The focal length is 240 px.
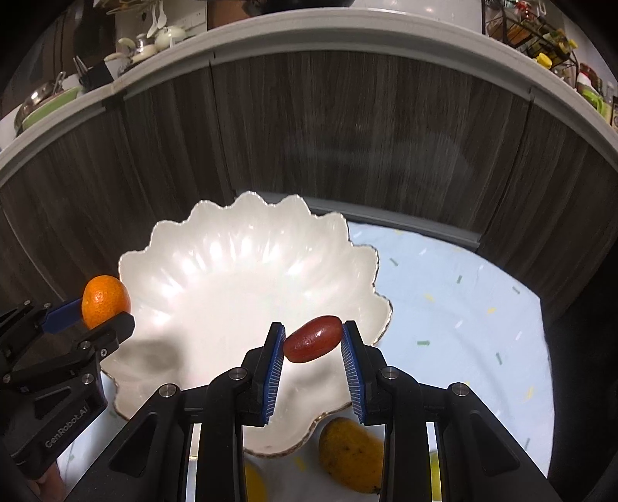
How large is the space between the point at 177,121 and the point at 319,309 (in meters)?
0.53

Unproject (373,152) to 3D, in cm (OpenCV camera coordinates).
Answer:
(10.8, -20.2, 37.9)

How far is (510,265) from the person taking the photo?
1.411 ft

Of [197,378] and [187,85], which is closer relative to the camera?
[197,378]

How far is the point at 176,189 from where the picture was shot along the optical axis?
57.9 cm

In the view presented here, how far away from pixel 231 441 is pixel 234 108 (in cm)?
50.4

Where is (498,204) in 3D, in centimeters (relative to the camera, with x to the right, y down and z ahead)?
(36.5, -12.1, 35.1)

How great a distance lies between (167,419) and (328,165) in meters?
0.45

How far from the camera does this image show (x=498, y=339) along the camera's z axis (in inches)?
8.15

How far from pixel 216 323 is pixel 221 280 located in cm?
6.1

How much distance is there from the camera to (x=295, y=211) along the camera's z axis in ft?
0.90

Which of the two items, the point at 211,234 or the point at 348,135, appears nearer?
the point at 211,234

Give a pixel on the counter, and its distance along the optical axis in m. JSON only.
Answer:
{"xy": [464, 294], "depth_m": 0.255}

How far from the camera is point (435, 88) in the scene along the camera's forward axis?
25.8cm

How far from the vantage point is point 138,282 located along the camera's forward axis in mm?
220

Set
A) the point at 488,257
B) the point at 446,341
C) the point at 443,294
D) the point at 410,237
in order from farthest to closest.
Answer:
the point at 488,257 > the point at 410,237 > the point at 443,294 > the point at 446,341

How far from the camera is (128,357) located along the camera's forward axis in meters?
0.17

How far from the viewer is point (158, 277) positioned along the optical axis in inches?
9.54

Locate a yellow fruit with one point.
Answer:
[255,483]
